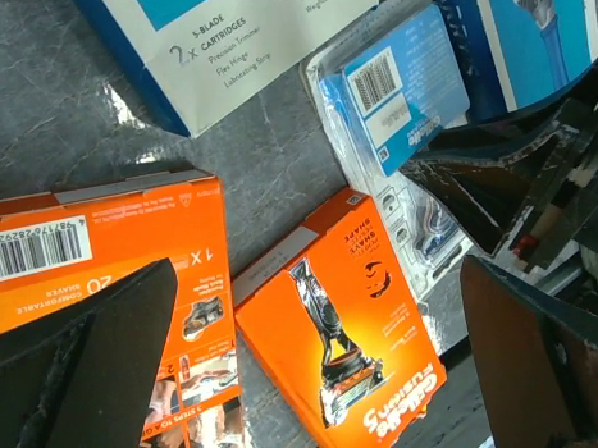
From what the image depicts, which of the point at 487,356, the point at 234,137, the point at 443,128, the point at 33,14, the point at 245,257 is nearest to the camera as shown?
the point at 487,356

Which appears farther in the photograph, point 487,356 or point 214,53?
point 214,53

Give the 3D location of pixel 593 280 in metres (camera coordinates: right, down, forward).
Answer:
(0.311, 0.060, 0.515)

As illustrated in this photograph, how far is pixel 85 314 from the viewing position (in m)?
0.102

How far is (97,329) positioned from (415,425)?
36.2 cm

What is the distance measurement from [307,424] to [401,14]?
0.816 ft

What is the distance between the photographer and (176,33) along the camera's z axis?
0.185 metres

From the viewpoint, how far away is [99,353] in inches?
4.02

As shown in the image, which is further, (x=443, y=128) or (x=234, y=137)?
(x=443, y=128)

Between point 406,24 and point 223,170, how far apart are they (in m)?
0.128

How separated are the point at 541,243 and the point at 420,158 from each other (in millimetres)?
82

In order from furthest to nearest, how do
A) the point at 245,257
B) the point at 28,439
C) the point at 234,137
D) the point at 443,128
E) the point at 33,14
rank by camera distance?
the point at 443,128 → the point at 245,257 → the point at 234,137 → the point at 33,14 → the point at 28,439

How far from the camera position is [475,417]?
0.453 m

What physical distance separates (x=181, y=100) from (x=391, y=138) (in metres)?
0.131

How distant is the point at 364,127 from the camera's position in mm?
268

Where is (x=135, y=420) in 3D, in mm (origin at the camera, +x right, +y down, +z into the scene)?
(-39, 46, 121)

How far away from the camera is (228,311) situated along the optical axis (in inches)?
9.58

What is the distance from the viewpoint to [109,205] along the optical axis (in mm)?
198

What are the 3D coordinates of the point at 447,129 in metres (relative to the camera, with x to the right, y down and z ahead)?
(0.090, -0.057, 0.297)

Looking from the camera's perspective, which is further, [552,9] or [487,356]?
[552,9]

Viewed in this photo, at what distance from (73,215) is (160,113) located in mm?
51

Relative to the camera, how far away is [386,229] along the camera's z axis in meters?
0.322

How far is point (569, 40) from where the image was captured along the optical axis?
33.3 cm
